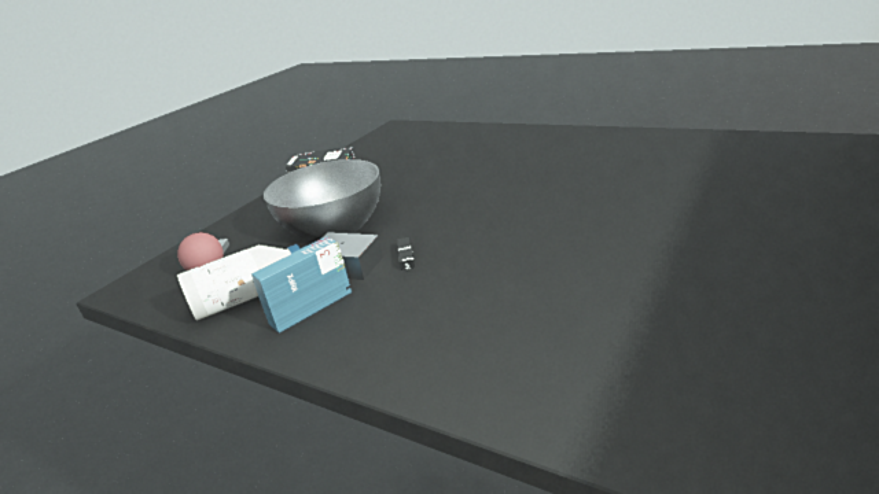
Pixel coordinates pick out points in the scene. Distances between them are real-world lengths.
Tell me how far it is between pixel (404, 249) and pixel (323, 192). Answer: 0.25 meters
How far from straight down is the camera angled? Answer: 61°
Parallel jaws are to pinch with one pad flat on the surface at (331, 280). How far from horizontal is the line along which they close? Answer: 0°
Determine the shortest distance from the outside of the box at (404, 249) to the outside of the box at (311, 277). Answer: 0.07 meters
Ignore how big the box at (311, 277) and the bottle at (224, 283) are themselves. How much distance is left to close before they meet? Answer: 0.05 meters
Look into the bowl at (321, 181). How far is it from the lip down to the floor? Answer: 0.07 meters
